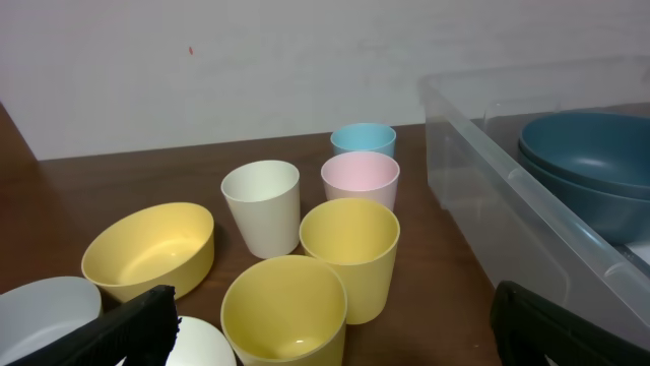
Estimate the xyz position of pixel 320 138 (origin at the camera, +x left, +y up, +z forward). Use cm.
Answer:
(1.3, 8.1, 59.6)

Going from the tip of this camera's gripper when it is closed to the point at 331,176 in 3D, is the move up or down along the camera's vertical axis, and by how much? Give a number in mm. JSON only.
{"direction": "up", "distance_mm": 41}

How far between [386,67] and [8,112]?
0.666m

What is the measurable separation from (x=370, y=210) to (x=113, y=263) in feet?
0.871

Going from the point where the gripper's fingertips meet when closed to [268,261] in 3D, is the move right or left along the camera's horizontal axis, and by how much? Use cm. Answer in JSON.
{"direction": "left", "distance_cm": 4.0}

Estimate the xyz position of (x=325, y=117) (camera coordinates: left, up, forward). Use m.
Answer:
(0.004, 0.120, 0.600)

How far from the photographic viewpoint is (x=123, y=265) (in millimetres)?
344

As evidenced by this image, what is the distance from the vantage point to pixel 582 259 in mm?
146

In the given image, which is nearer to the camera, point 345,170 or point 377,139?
point 345,170

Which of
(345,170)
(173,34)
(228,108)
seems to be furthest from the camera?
(228,108)

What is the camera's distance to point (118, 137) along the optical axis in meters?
0.608

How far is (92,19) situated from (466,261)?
0.626m

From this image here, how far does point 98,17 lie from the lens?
504 millimetres

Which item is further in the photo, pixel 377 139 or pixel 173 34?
pixel 173 34

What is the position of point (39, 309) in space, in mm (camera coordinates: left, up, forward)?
(253, -110, 286)

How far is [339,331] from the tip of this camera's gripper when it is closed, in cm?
10.3

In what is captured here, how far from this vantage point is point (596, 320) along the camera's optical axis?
0.510ft

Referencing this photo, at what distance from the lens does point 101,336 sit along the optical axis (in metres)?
0.066

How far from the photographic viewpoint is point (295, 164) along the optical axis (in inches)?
20.53

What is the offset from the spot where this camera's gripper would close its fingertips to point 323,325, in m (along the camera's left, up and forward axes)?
(0.002, -0.072, 0.150)

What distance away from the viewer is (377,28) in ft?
1.718

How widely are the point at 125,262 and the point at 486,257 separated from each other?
1.185 ft

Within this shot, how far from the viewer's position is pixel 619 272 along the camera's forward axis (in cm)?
13.3

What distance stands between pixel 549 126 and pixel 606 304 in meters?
0.310

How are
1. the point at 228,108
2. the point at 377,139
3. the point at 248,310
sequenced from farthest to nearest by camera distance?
1. the point at 228,108
2. the point at 377,139
3. the point at 248,310

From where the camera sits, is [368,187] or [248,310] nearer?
[248,310]

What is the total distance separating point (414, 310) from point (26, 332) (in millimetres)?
335
